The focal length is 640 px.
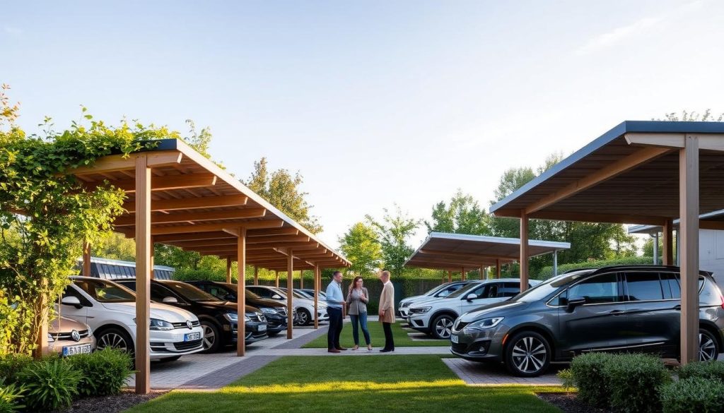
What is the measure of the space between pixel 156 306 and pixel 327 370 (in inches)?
127

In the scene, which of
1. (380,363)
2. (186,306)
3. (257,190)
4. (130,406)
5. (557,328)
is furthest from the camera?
(257,190)

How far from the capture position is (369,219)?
49656 millimetres

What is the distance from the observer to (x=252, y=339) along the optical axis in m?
15.1

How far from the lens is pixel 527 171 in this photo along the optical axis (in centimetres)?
7200

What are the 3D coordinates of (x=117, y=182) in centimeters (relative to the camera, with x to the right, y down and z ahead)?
(-373, -37, 971)

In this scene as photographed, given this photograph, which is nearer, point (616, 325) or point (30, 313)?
point (30, 313)

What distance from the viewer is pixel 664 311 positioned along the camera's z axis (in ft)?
33.2

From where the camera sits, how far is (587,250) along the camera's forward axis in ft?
206

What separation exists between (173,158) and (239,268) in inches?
235

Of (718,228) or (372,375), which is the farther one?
(718,228)

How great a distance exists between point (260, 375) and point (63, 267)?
3459 millimetres

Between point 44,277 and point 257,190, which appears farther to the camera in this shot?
point 257,190

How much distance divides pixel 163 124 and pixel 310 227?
3907cm

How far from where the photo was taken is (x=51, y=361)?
7.71m

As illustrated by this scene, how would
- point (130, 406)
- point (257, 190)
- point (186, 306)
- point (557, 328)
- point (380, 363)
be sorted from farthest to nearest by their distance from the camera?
1. point (257, 190)
2. point (186, 306)
3. point (380, 363)
4. point (557, 328)
5. point (130, 406)

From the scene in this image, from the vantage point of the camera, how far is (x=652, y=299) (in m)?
10.2

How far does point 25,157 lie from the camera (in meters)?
8.18

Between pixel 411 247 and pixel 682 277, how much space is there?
41.4 meters

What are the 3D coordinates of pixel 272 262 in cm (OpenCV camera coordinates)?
(-382, 238, 2719)

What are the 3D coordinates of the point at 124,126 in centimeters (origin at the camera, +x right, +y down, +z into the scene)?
(-316, -107, 848)

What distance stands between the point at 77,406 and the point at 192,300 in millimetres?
6706

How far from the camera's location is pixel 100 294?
11.2 meters
